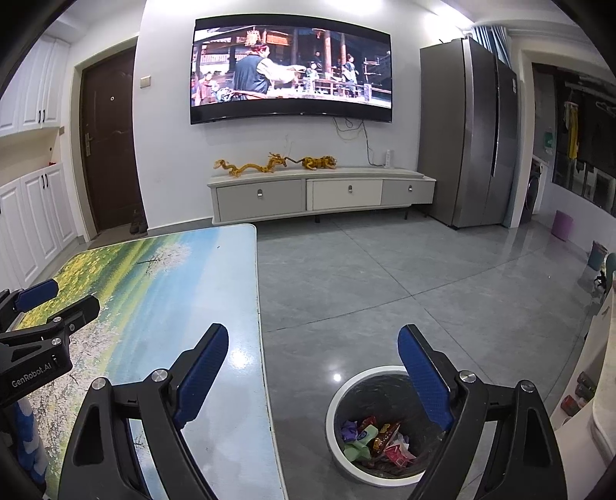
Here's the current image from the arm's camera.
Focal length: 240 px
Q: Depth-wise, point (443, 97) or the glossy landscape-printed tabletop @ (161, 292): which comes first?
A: the glossy landscape-printed tabletop @ (161, 292)
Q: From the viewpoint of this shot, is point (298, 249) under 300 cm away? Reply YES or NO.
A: YES
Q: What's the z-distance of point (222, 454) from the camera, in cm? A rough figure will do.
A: about 13 cm
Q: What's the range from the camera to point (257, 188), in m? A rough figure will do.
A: about 1.44 m
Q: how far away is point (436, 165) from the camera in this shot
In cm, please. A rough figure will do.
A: about 177 cm
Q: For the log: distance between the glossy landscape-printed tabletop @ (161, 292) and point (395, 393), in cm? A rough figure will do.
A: about 49 cm
